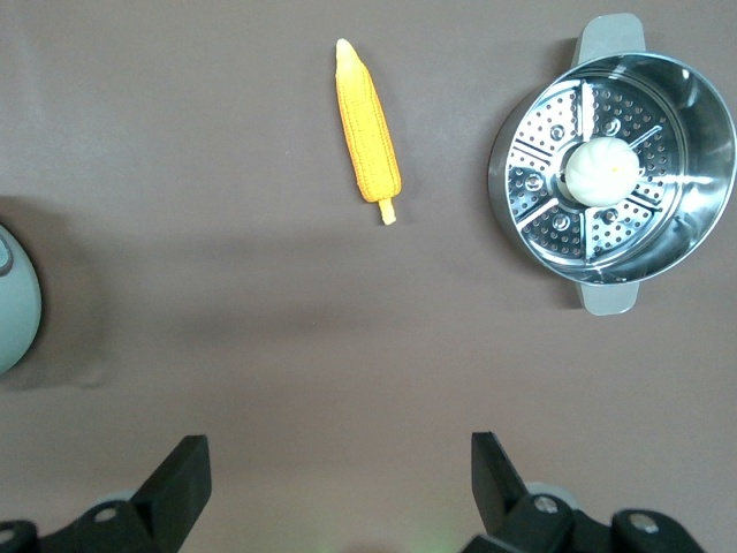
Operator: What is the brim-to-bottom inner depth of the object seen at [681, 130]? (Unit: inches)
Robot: 3 in
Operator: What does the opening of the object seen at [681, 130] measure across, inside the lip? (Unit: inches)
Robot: 9 in
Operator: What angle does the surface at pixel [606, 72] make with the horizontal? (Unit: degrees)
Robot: 81 degrees
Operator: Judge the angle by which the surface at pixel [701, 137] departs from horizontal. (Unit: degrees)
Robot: 87 degrees
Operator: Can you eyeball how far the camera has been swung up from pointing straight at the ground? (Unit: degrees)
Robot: 13 degrees
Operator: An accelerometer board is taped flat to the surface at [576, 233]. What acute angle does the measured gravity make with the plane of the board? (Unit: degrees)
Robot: 89 degrees
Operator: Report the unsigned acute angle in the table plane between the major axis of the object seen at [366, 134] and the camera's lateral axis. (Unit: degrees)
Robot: 75 degrees
